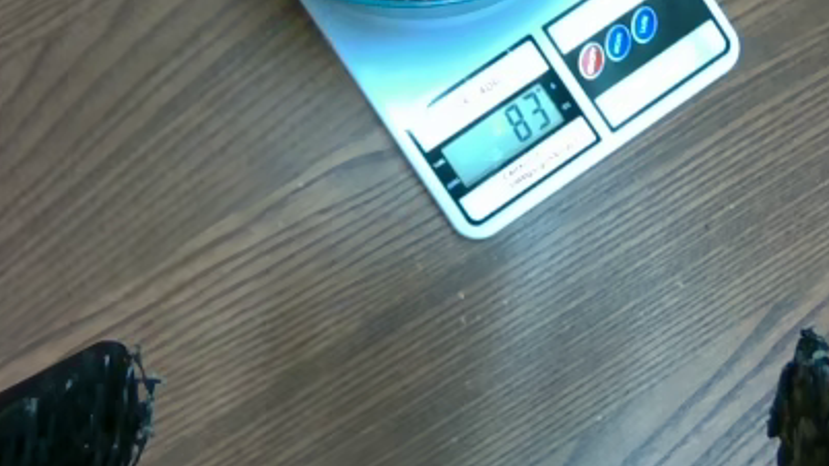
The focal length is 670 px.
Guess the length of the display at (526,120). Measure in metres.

Approximately 0.052 m

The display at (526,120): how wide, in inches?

Approximately 0.8 in

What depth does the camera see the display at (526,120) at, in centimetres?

Approximately 29.0 cm

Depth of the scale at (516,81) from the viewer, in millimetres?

Approximately 290 mm

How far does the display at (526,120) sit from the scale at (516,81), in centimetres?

Approximately 1.7 cm

